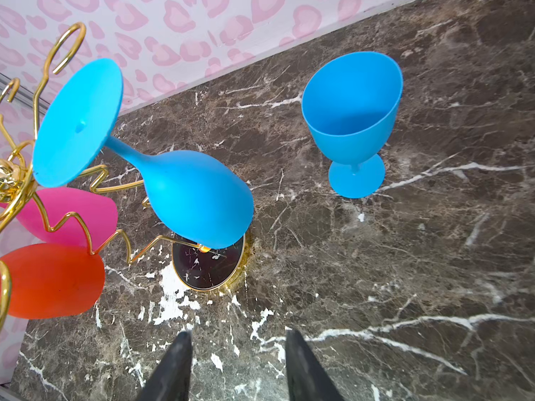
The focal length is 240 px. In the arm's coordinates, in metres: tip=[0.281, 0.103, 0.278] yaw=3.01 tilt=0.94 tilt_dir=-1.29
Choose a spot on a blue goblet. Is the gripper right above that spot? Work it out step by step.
Blue goblet: pixel (353, 91)
Where the gripper would land: (330, 315)
Gap right in the image ≈ 0.071 m
Gap up in the image ≈ 0.217 m
Image right, in the arm's axes = (cos(yaw), sin(yaw)) = (cos(3.01), sin(3.01)) = (-0.991, 0.131)
Image up, in the arm's axes = (-sin(yaw), cos(yaw)) = (-0.131, -0.991)
Move = gap right × image right + gap up × image up = 0.071 × (-0.991, 0.131) + 0.217 × (-0.131, -0.991) = (-0.099, -0.206) m
New position = tip + move = (0.281, 0.103) + (-0.099, -0.206) = (0.182, -0.103) m
Length of the move = √((-0.099)² + (-0.206)²) = 0.229 m
Lined up (within 0.02 m)? 0.229 ≥ 0.02, so no
